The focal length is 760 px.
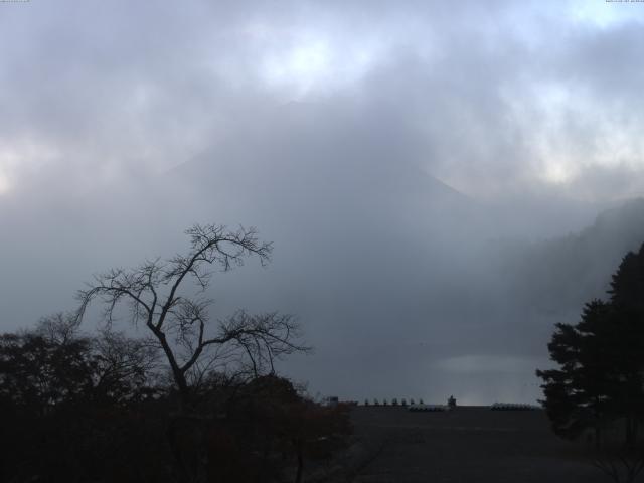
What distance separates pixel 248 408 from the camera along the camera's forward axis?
19.3m

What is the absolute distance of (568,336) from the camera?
57.5 meters

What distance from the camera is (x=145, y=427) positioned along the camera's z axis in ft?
62.3

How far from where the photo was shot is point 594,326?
5559cm

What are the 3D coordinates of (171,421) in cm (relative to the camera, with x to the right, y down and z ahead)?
(-357, 427, 1817)

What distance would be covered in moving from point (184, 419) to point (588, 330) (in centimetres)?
4481

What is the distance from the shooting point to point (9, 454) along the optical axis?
20.2m

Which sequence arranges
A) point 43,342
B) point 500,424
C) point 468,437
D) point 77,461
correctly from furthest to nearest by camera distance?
point 500,424
point 468,437
point 43,342
point 77,461

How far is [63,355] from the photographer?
24906 millimetres

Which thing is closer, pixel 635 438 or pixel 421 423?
pixel 635 438

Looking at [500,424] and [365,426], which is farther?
[500,424]

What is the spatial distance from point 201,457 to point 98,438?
2.71 m

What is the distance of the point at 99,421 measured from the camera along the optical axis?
20.7 m

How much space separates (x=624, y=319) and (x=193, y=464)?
41.5 metres

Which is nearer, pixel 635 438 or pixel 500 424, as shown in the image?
pixel 635 438

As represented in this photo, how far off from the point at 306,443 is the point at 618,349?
3485cm

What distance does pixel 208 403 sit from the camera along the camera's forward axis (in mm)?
18703

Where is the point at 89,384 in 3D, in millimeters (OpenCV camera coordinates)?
(-7048, 4338, 23141)

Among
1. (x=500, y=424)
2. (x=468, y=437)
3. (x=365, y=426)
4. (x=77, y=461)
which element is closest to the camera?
(x=77, y=461)

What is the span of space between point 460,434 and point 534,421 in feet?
54.6

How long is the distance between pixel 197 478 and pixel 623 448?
35.3 m

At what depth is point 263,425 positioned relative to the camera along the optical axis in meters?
20.2

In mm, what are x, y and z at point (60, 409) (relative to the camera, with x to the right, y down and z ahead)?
(-7223, 4634, 21156)
